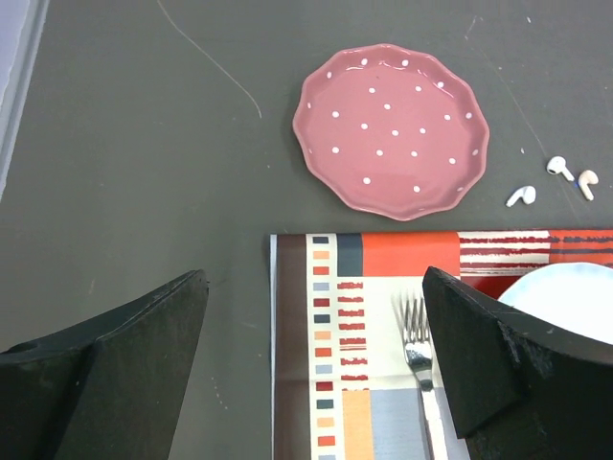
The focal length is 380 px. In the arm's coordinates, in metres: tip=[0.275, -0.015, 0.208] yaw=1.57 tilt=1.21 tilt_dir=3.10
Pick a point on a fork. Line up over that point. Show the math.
Fork: at (421, 365)
Going straight down, the gripper lands at: (295, 324)
Gap right in the image ≈ 0.110 m
Gap up in the image ≈ -0.034 m
Image right, in the arm's axes = (cos(yaw), sin(yaw)) = (cos(1.57), sin(1.57)) = (0.001, 1.000)
Image up, in the arm's axes = (-sin(yaw), cos(yaw)) = (-1.000, 0.001)
Move = gap right * image right + gap up * image up = 0.110 * (0.001, 1.000) + (-0.034) * (-1.000, 0.001) = (0.034, 0.110) m
Target = tip + move = (0.275, -0.015) + (0.034, 0.110) = (0.309, 0.095) m
Distance to move = sqrt(0.034^2 + 0.110^2) = 0.115 m
Lined up before moving (within 0.02 m)? 0.115 >= 0.02, so no
